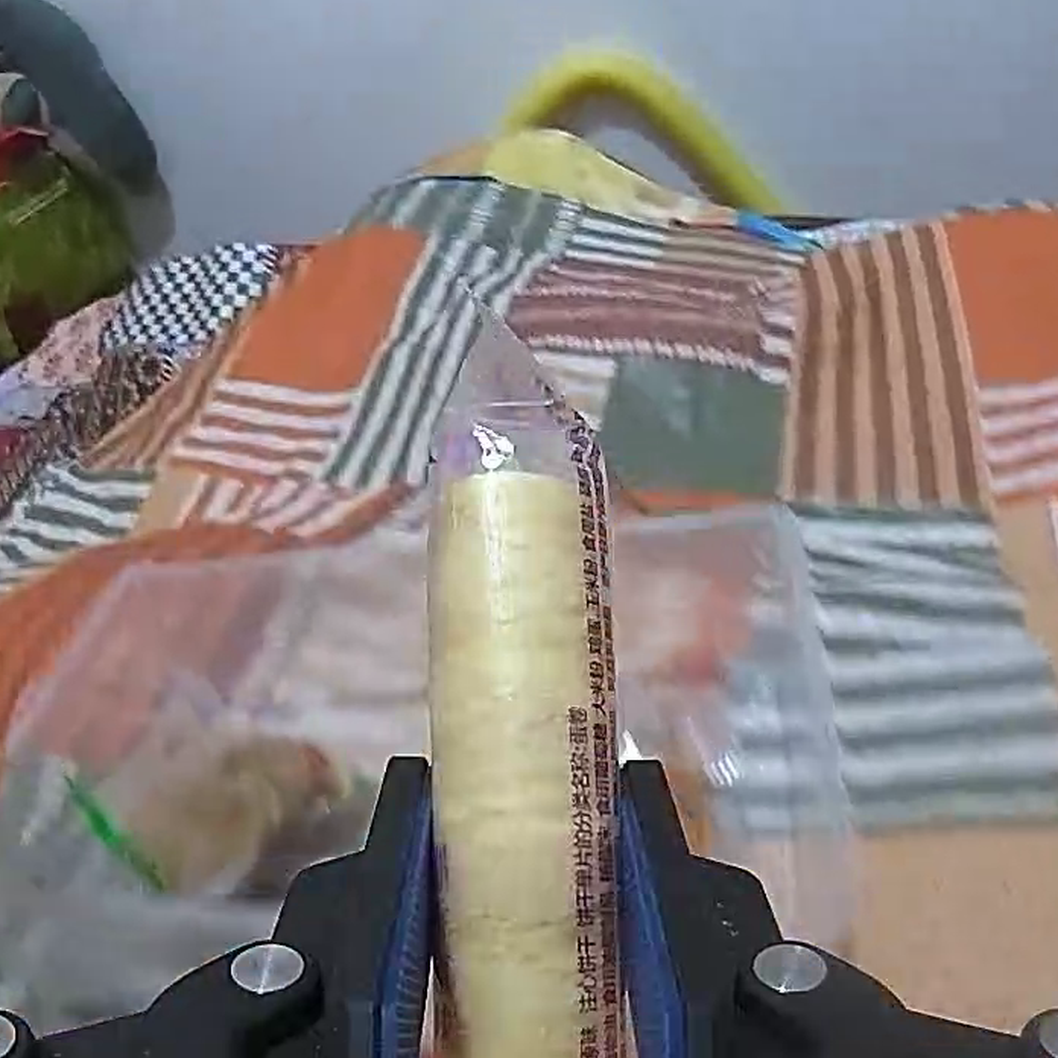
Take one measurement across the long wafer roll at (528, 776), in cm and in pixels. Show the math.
Real span ≈ 2.1 cm
Opposite edges: (432, 780), (614, 773)
Span in the image = √((614 - 432)² + (780 - 773)²) = 182 px
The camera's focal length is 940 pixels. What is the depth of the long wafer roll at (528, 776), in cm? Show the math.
Depth = focal length × real span / span in the image = 940 × 2.1 / 182 = 10.8 cm
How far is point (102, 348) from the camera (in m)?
1.089
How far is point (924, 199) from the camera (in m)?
1.403
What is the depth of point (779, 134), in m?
1.398
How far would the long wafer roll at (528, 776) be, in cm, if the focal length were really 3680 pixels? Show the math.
Depth = focal length × real span / span in the image = 3680 × 2.1 / 182 = 42.5 cm
